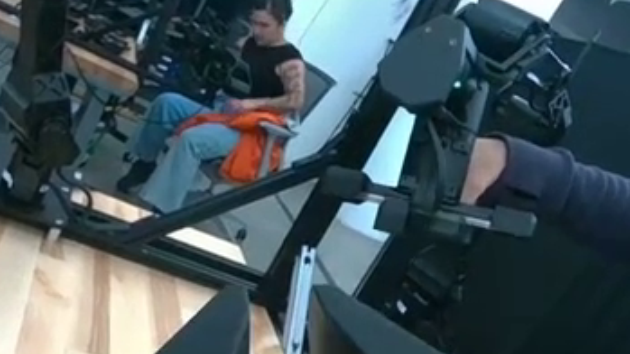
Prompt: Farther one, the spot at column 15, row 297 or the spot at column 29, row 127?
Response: the spot at column 29, row 127

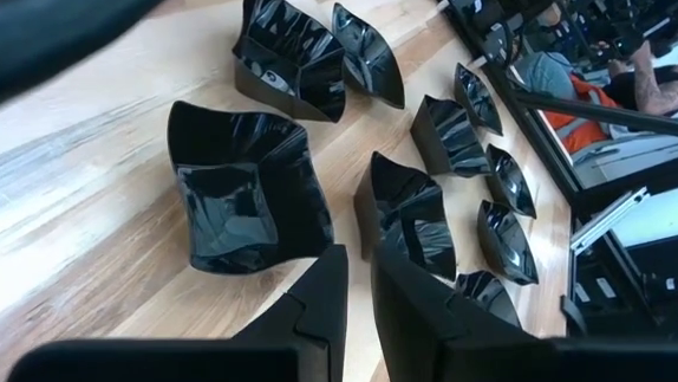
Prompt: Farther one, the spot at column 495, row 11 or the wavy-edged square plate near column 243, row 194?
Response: the spot at column 495, row 11

